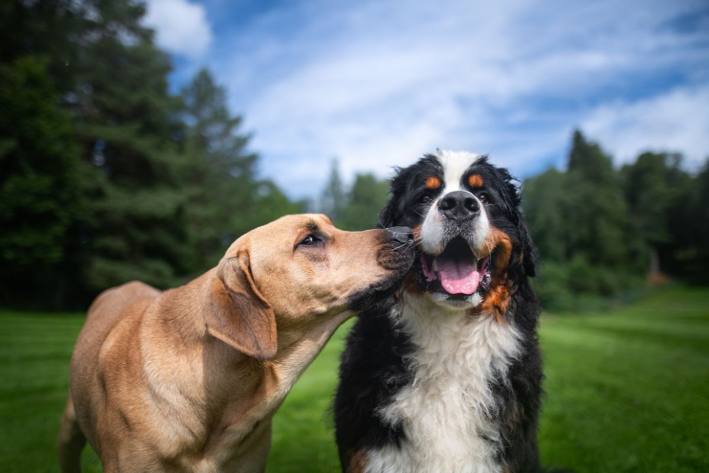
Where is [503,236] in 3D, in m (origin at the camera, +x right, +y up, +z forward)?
(1.08, 0.00, 3.14)

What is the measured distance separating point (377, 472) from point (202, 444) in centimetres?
121

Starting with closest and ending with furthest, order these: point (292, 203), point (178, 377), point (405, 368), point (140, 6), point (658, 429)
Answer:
point (178, 377)
point (405, 368)
point (658, 429)
point (140, 6)
point (292, 203)

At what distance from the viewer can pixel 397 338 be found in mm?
3281

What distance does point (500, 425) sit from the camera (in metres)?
3.11

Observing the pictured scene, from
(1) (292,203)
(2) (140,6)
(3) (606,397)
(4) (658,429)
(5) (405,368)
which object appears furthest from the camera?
(1) (292,203)

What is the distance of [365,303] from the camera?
302cm

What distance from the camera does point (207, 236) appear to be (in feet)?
113

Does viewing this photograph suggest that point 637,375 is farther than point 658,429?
Yes

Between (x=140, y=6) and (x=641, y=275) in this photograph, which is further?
(x=641, y=275)

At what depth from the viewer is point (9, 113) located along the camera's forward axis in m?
21.5

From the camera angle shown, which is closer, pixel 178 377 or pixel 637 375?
pixel 178 377

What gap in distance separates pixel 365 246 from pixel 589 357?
12691 mm

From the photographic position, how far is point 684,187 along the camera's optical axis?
5059cm

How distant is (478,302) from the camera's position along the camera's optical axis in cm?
295

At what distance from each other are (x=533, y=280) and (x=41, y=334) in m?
16.0

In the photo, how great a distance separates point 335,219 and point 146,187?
21770mm

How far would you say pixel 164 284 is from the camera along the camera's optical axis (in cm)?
2791

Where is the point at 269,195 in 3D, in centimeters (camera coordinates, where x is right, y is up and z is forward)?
(-935, 443, 4741)

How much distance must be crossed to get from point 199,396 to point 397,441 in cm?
141

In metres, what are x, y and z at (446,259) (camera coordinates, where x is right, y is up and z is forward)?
(0.67, -0.17, 3.17)

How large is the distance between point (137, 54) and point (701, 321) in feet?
118

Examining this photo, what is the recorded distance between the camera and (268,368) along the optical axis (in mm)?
2877
